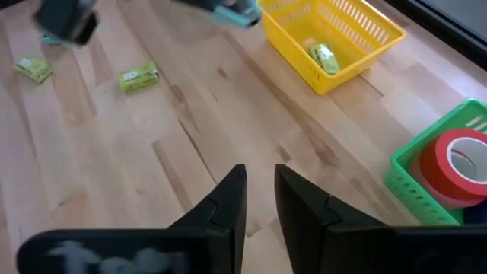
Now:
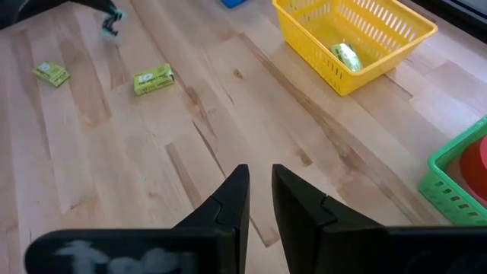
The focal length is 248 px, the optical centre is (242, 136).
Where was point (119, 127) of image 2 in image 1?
[105, 125]
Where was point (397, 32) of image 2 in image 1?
[371, 35]
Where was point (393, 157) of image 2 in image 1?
[363, 153]
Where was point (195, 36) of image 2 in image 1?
[180, 33]
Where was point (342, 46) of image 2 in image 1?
[321, 46]
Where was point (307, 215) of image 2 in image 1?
on the gripper
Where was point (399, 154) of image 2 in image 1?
[370, 150]
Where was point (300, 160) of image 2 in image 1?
[279, 156]
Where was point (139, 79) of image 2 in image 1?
[124, 77]
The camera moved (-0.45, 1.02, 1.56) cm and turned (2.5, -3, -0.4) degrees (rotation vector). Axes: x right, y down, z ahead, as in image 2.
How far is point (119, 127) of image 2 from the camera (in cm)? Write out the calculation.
Match in image 1: (105, 125)
Lens distortion: small
With the camera's turn undone = (105, 125) rotated by (-2.5, 3, 0.4) degrees = (122, 135)
Disparity in y = 135 - 127 = 8 px, too small to triangulate
Depth by eye: about 31.5 cm
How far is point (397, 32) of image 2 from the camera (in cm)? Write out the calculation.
Match in image 1: (371, 35)
Lens distortion: small
With the camera's turn undone = (371, 35) rotated by (-2.5, 3, 0.4) degrees = (386, 46)
Disparity in y = 46 - 32 = 14 px
Pixels from centre = 46 - 136 = -90 px
Depth = (focal length * move down - pixels from centre * move ahead) / disparity = (248 * 1.02 - (-90) * 1.56) / 14 = (252.96 - (-140.4)) / 14 = 393.36 / 14 = 28.1 cm
